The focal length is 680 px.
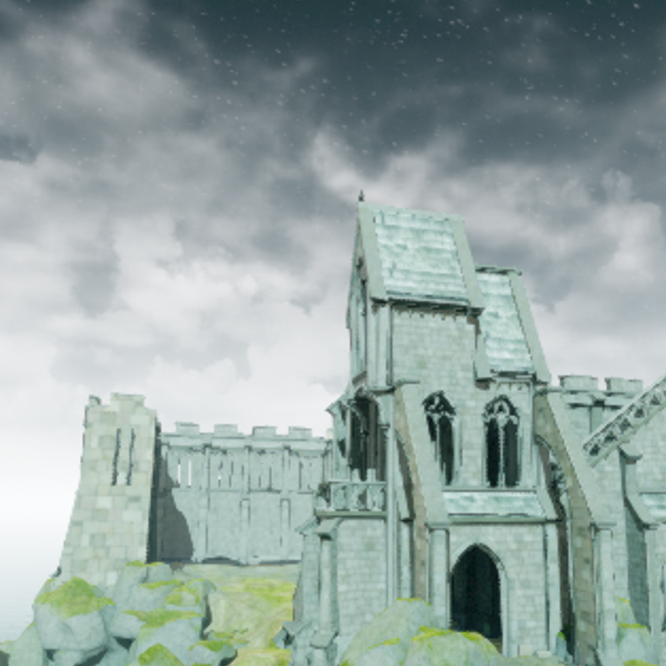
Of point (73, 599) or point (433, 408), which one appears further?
point (73, 599)

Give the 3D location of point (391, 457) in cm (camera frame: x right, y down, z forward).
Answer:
(267, 579, 2946)

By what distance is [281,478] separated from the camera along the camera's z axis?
64.2 meters

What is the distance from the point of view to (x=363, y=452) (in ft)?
118

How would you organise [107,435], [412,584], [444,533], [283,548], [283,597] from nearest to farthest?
1. [444,533]
2. [412,584]
3. [283,597]
4. [107,435]
5. [283,548]

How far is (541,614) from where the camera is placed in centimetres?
2836

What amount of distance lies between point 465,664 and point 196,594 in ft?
99.4

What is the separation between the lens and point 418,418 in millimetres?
27757

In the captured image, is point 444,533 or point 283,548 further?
point 283,548

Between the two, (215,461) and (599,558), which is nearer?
(599,558)

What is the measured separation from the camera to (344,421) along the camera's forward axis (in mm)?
40032

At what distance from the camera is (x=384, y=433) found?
29.9m

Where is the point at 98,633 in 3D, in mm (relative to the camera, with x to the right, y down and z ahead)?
(-14816, 19645, 43109)

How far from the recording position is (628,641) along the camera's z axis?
25.0 meters

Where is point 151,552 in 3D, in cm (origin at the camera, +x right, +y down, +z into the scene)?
(-1386, 1760, 5252)

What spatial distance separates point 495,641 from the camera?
3074 centimetres

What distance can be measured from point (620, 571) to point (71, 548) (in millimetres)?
35637

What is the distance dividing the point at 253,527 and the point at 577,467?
4102 cm

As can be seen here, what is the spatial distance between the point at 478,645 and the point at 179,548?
152ft

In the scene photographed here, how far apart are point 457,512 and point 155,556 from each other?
3557cm

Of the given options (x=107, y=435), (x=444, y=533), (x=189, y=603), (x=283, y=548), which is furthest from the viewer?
(x=283, y=548)

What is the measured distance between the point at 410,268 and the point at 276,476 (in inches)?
1459

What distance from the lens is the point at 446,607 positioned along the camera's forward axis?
2349 cm
